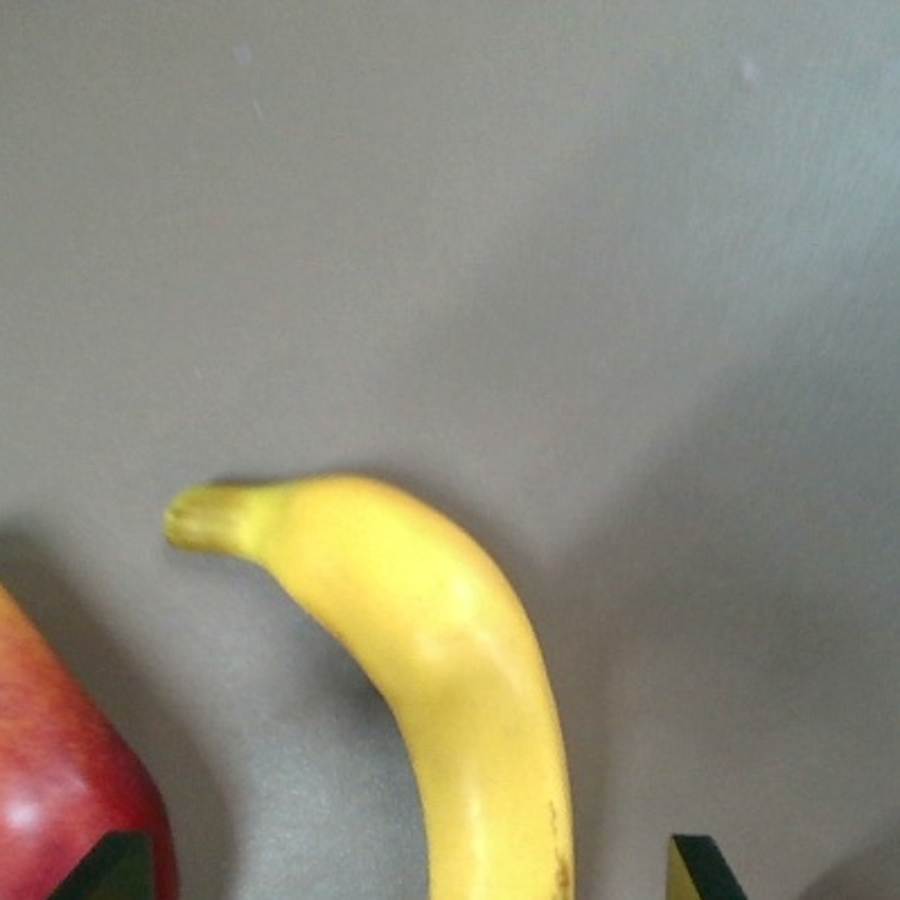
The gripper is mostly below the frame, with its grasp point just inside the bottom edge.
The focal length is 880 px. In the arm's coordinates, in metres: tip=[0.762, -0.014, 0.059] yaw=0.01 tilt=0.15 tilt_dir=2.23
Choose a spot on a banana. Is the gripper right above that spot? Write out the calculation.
Banana: pixel (459, 722)
Going straight down, the gripper lands at: (427, 843)
Error right in the picture ≈ 0.007 m
Error up in the picture ≈ 0.026 m
Picture right, in the arm's axes = (cos(yaw), sin(yaw)) = (cos(0.01), sin(0.01)) = (1.000, 0.010)
Picture up, in the arm's axes = (-sin(yaw), cos(yaw)) = (-0.010, 1.000)
Move = error right · picture right + error up · picture up = 0.007 · (1.000, 0.010) + 0.026 · (-0.010, 1.000) = (0.007, 0.026) m
New position = tip + move = (0.762, -0.014) + (0.007, 0.026) = (0.769, 0.012) m
Distance to move = √(0.007² + 0.026²) = 0.027 m
Lined up (within 0.02 m)? 0.027 ≥ 0.02, so no
